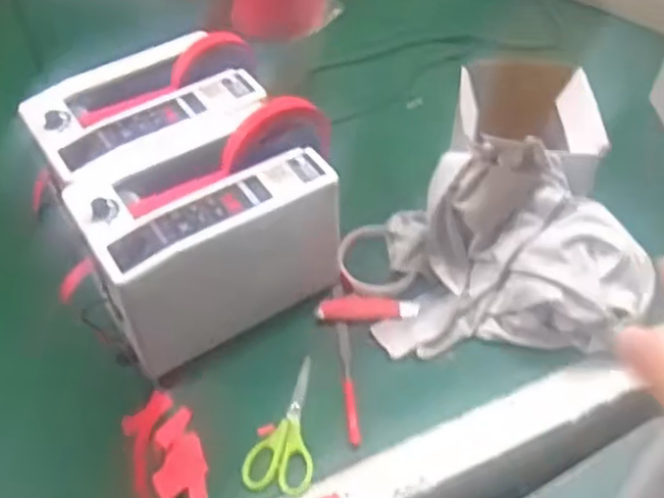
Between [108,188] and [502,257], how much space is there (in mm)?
360

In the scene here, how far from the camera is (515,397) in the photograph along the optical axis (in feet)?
2.045

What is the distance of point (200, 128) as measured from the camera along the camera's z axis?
2.167 ft

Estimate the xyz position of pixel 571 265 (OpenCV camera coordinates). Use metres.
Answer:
(0.213, 0.015, 0.628)

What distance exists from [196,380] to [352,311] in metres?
0.160

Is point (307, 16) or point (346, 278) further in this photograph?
point (307, 16)

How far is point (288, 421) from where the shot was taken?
0.613 metres

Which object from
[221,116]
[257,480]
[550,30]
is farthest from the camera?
[550,30]

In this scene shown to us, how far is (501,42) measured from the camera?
93.3cm

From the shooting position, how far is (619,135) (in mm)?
851

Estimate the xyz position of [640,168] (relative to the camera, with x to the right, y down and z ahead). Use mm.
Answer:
(372, -97, 853)

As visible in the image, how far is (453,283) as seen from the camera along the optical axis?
677 millimetres

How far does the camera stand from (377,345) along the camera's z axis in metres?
0.664

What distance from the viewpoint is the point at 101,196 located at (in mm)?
598

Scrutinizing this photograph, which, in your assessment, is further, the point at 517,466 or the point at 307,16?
the point at 307,16

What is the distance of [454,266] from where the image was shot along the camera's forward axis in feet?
2.209

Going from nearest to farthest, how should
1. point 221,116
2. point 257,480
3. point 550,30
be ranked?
1. point 257,480
2. point 221,116
3. point 550,30

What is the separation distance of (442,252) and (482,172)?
84 mm

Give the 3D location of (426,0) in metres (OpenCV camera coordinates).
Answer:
(0.130, -0.339, 0.966)

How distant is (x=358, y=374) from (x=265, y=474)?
12.5 cm

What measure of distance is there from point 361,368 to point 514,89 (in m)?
0.342

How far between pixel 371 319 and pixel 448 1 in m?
0.504

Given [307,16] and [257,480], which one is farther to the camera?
[307,16]
